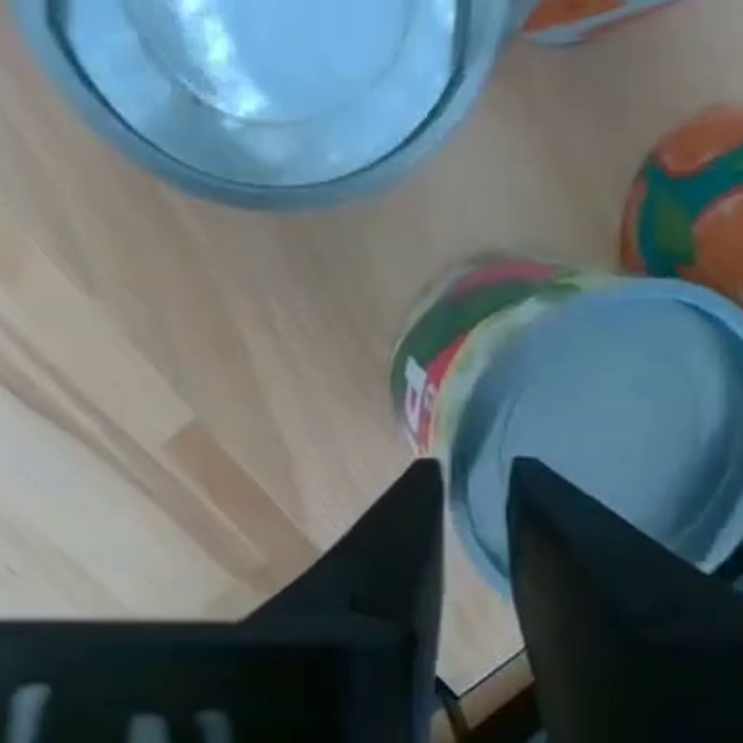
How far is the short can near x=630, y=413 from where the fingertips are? 3.9 cm.
